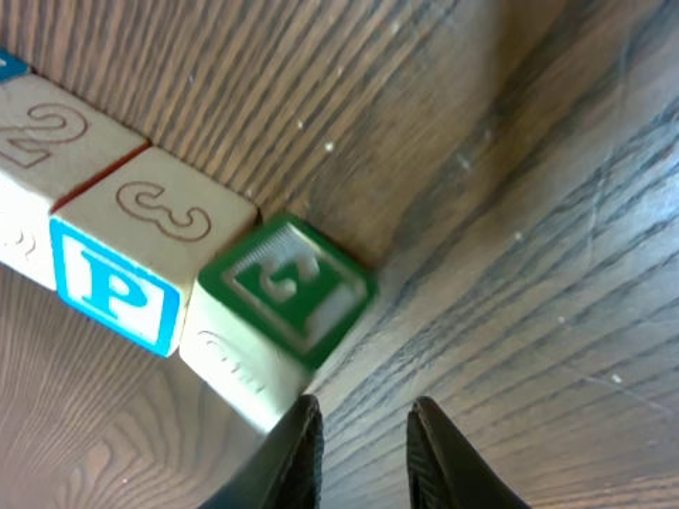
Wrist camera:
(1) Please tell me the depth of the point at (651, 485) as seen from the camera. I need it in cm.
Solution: Around 12.0 centimeters.
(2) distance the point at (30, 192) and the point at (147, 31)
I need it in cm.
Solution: About 4.0 centimeters apart.
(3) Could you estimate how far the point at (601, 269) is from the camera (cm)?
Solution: The point at (601, 269) sits about 8.7 centimeters away.
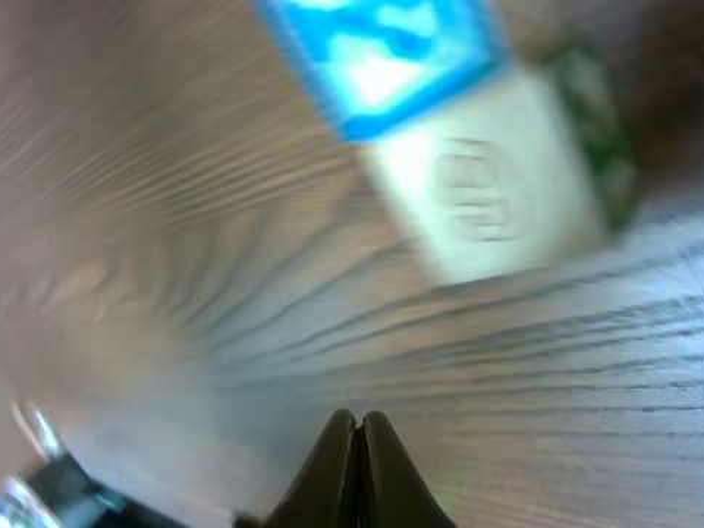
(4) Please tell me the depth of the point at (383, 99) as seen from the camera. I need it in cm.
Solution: Around 7.7 centimeters.
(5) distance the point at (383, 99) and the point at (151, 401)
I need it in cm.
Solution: About 29.1 centimeters apart.
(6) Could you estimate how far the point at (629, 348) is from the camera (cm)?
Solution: The point at (629, 348) sits about 10.6 centimeters away.
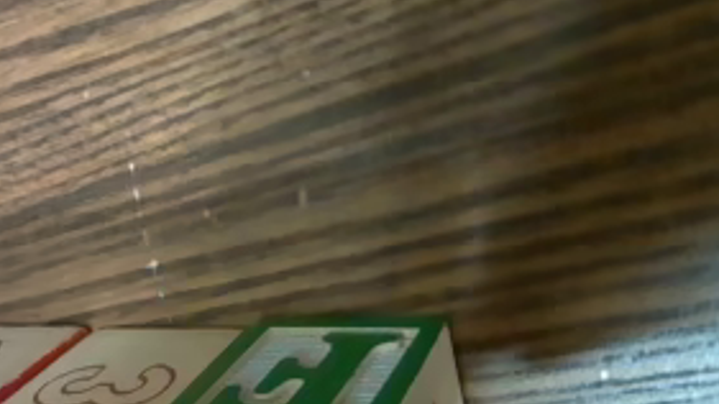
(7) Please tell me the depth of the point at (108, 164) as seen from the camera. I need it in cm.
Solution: Around 12.1 centimeters.
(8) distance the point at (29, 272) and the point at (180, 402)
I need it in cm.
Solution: About 4.4 centimeters apart.
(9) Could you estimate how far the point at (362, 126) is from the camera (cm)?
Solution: The point at (362, 126) sits about 10.4 centimeters away.
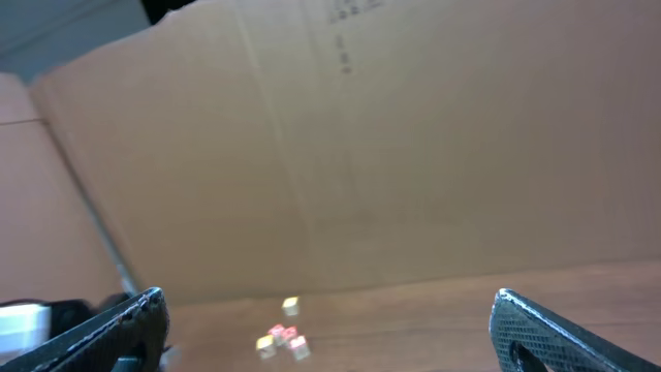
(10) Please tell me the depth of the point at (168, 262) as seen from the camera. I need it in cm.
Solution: Around 102.1 centimeters.
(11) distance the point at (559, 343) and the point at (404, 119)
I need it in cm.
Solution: About 64.9 centimeters apart.
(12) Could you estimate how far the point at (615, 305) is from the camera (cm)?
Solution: The point at (615, 305) sits about 58.7 centimeters away.
